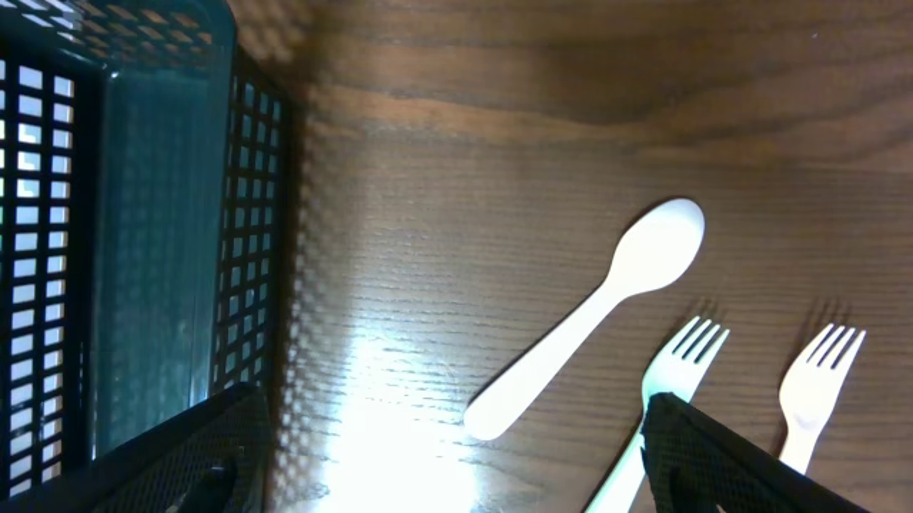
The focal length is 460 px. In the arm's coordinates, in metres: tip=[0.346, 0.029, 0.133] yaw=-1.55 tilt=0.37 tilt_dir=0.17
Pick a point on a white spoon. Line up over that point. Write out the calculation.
White spoon: pixel (658, 248)
Where the gripper would land: (469, 304)
Error right in the image: about 0.092 m
Error up in the image: about 0.030 m
Image right, in the arm's axes = (cos(yaw), sin(yaw)) = (cos(-1.55), sin(-1.55)) = (0.021, -1.000)
Image up, in the arm's axes = (-sin(yaw), cos(yaw)) = (1.000, 0.021)
Move = error right * image right + error up * image up = 0.092 * (0.021, -1.000) + 0.030 * (1.000, 0.021) = (0.032, -0.091) m
Goal = tip + move = (0.346, 0.029) + (0.032, -0.091) = (0.378, -0.062) m
Length of the move = sqrt(0.032^2 + (-0.091)^2) = 0.096 m
Lined up before the move (within 0.02 m)? 0.096 >= 0.02, so no
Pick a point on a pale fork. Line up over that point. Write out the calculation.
Pale fork: pixel (816, 375)
Where the gripper would land: (469, 304)
Error right in the image: about 0.171 m
Error up in the image: about -0.033 m
Image right, in the arm's axes = (cos(yaw), sin(yaw)) = (cos(-1.55), sin(-1.55)) = (0.021, -1.000)
Image up, in the arm's axes = (-sin(yaw), cos(yaw)) = (1.000, 0.021)
Move = error right * image right + error up * image up = 0.171 * (0.021, -1.000) + (-0.033) * (1.000, 0.021) = (-0.029, -0.172) m
Goal = tip + move = (0.346, 0.029) + (-0.029, -0.172) = (0.317, -0.143) m
Length of the move = sqrt((-0.029)^2 + (-0.172)^2) = 0.174 m
Lined up before the move (within 0.02 m)? 0.174 >= 0.02, so no
